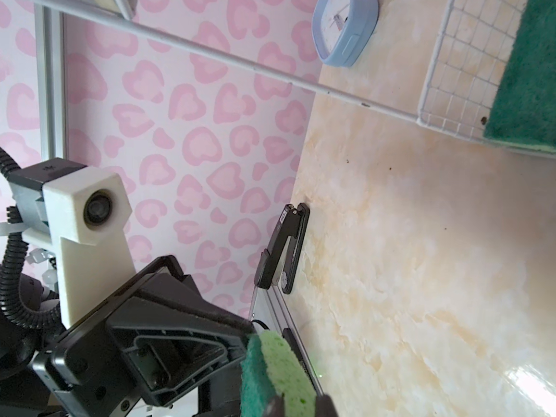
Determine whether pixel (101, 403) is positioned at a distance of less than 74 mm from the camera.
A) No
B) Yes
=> A)
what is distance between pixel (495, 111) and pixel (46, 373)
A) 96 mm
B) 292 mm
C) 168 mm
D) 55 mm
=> B)
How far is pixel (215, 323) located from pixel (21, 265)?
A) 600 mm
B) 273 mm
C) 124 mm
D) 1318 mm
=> C)
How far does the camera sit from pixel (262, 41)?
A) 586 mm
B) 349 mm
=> A)
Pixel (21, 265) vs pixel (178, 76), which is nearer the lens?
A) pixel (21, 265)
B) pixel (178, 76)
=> A)
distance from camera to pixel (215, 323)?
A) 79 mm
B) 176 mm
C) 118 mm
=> B)
